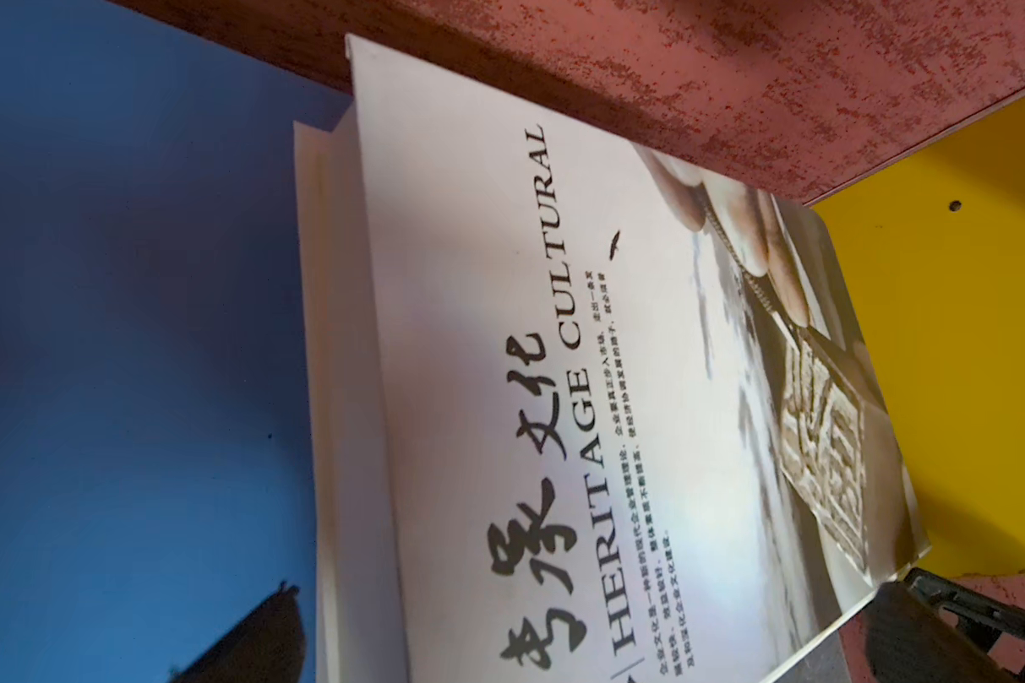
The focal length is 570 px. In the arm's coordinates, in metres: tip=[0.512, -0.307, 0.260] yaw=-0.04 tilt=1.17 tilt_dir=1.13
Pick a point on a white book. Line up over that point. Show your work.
White book: pixel (618, 495)
Spot straight below the gripper: (486, 623)
Error right in the image ≈ 0.036 m
Error up in the image ≈ 0.028 m
Image right, in the arm's axes = (cos(yaw), sin(yaw)) = (cos(-0.04), sin(-0.04)) = (0.999, -0.040)
Image up, in the arm's axes = (-sin(yaw), cos(yaw)) = (0.040, 0.999)
Move = error right · image right + error up · image up = 0.036 · (0.999, -0.040) + 0.028 · (0.040, 0.999) = (0.037, 0.027) m
Target = tip + move = (0.512, -0.307) + (0.037, 0.027) = (0.549, -0.280) m
Distance to move = √(0.037² + 0.027²) = 0.046 m
Lined up to begin with (within 0.02 m)? 0.046 ≥ 0.02, so no
